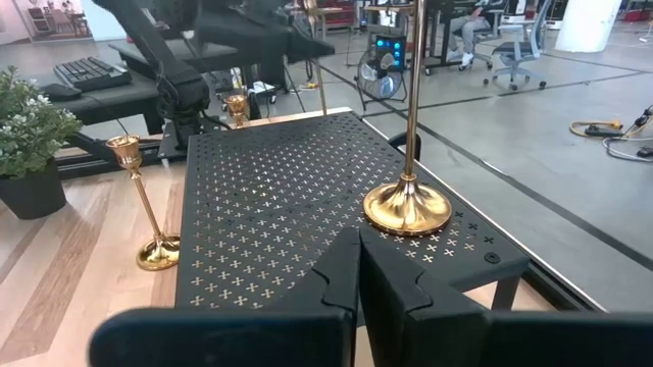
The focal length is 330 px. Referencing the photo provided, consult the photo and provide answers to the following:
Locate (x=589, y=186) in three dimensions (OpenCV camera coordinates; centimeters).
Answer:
(160.1, 0.4, 200.4)

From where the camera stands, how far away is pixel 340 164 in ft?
1.109

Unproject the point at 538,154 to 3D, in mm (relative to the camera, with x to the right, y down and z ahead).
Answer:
(1522, -223, 2371)

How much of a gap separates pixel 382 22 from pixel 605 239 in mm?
3870

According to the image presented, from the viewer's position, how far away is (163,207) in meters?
0.538

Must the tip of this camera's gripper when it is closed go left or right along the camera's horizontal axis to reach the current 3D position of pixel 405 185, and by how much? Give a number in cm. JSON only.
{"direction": "right", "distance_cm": 4.9}

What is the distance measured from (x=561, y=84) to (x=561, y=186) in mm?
2384

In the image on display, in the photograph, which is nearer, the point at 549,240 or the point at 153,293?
the point at 153,293

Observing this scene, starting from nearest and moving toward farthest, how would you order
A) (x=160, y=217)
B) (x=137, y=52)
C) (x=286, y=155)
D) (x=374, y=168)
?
(x=374, y=168)
(x=286, y=155)
(x=160, y=217)
(x=137, y=52)

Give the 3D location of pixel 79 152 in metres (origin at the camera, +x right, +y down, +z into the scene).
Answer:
(-0.512, -0.068, 0.678)

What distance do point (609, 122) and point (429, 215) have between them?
3429 mm

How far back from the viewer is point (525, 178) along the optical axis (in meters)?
2.098

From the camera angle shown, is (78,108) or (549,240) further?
(549,240)

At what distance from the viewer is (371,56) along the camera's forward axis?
360.7cm

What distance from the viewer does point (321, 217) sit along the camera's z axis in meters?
0.263

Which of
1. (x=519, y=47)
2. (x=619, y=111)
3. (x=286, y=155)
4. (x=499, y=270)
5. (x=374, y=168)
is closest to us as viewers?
(x=499, y=270)

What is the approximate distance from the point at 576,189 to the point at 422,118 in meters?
1.385

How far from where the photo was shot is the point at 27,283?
0.401 metres

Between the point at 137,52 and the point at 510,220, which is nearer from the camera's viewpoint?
the point at 137,52

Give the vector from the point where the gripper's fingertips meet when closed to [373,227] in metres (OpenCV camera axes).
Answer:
(0.025, 0.013, 0.140)

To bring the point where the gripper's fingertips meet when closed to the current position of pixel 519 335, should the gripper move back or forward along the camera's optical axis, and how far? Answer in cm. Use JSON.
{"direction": "back", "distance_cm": 7.5}

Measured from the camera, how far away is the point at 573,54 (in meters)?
4.813

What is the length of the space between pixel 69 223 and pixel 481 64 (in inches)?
193.65

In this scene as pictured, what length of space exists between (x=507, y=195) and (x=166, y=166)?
6.232 ft

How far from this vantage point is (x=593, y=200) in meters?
1.882

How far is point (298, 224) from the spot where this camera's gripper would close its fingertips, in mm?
151

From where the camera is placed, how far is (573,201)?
1.879 m
